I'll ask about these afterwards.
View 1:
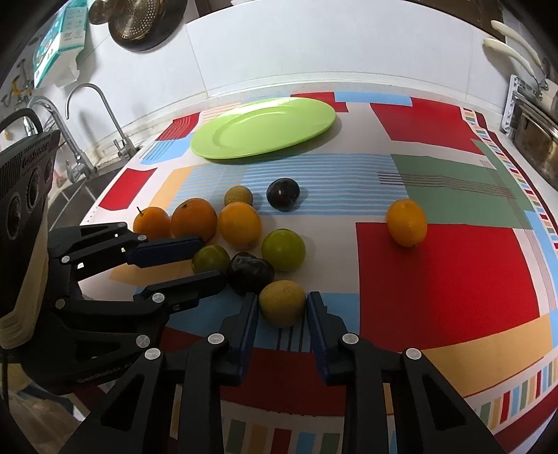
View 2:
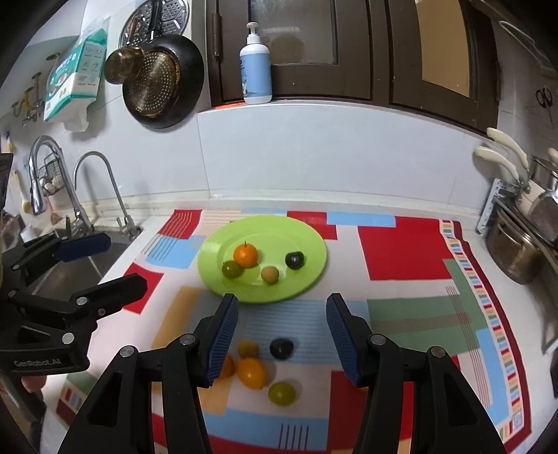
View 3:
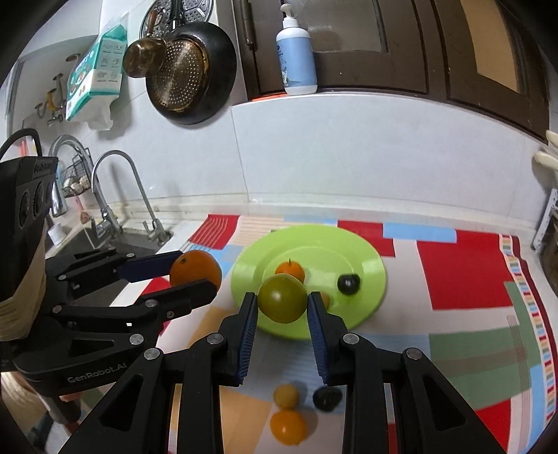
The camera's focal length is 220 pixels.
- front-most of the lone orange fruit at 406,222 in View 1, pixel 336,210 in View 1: The lone orange fruit at 406,222 in View 1.
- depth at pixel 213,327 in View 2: 8.7 cm.
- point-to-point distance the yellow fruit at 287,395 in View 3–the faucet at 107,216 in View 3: 69.7 cm.
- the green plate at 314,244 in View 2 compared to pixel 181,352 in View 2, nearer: Pixel 181,352 in View 2.
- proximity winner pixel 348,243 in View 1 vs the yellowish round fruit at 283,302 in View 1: The yellowish round fruit at 283,302 in View 1.
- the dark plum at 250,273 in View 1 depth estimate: 12.5 cm.
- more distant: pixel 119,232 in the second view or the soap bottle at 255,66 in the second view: Pixel 119,232 in the second view.
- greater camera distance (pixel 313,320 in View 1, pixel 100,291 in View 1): Pixel 100,291 in View 1.
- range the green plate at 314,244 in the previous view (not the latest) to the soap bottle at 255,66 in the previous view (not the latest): 35.8 cm.
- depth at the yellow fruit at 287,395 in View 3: 16.0 cm.
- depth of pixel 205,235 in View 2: 43.3 cm.
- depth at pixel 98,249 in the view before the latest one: 13.6 cm.
